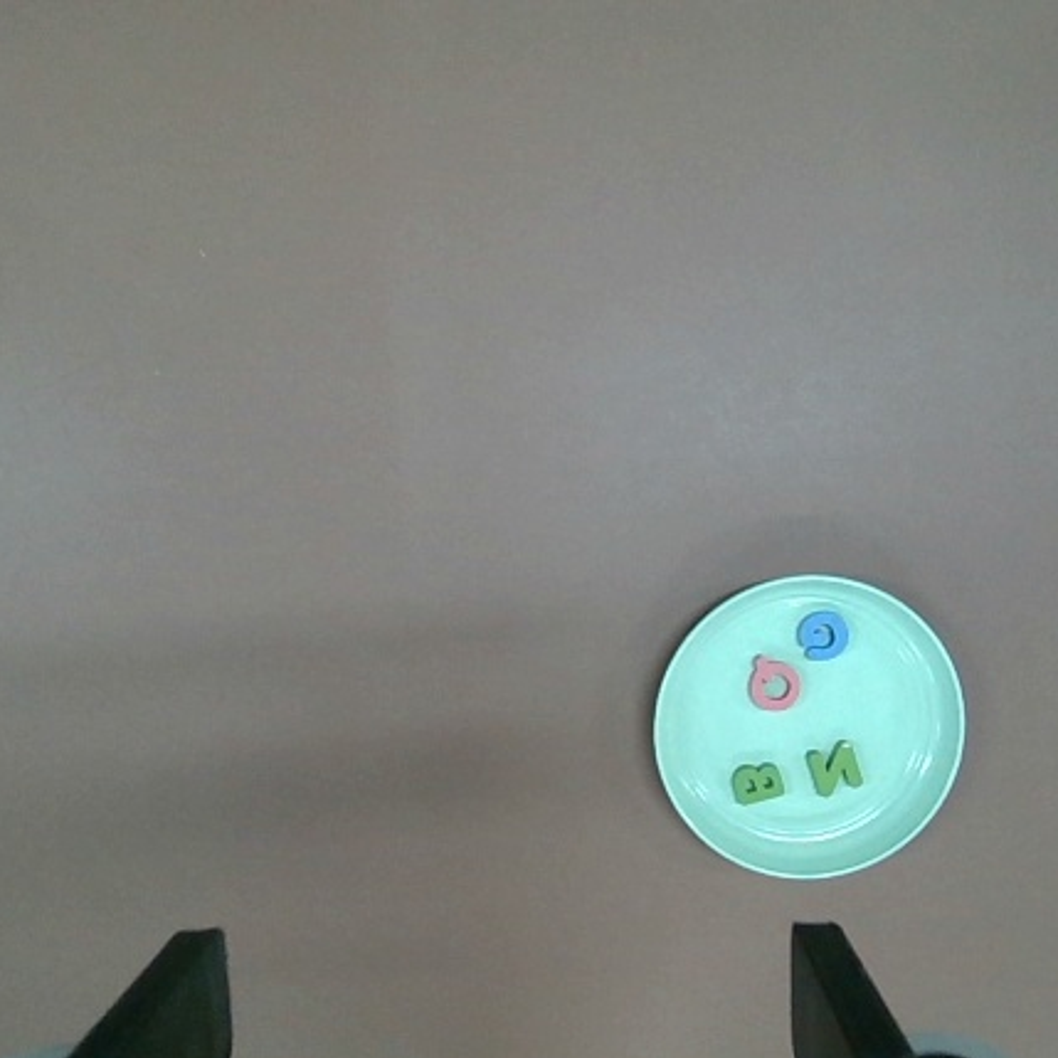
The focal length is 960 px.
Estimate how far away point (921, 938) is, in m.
0.643
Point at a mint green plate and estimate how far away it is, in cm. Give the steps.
Position in the image: (810, 721)
Endpoints: (654, 726), (963, 726)
Apparent size = 963 - 654 = 309 px
True size ≈ 19.7 cm
Depth = focal length * true size / apparent size = 960 * 19.7 / 309 = 61.2 cm
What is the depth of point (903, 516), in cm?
61.3
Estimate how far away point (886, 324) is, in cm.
59.9
